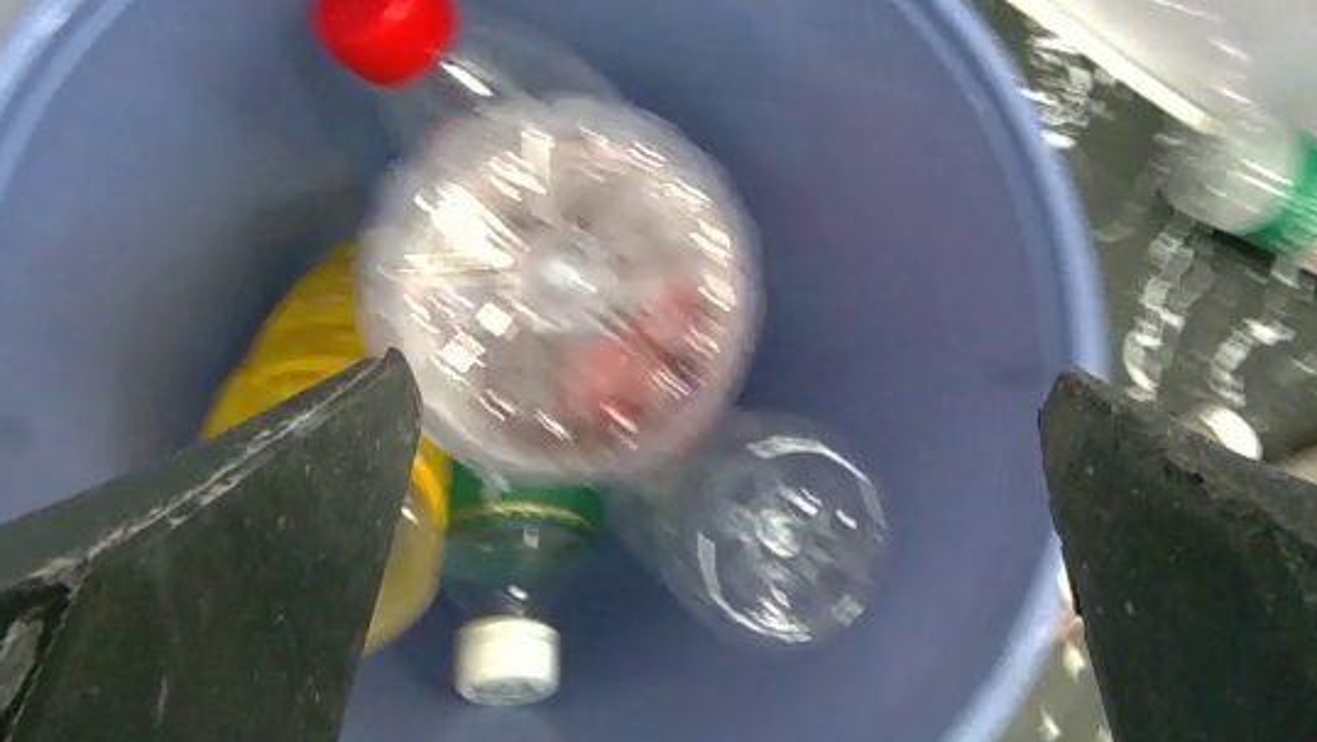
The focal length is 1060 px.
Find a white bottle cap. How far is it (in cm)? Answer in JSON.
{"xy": [507, 650], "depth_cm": 32.3}
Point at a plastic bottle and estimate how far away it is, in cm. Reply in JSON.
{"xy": [752, 527], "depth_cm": 27.5}
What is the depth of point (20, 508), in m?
0.21
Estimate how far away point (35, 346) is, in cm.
21.7
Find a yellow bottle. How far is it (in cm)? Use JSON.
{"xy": [304, 346], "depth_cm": 30.2}
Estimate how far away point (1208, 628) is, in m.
0.09
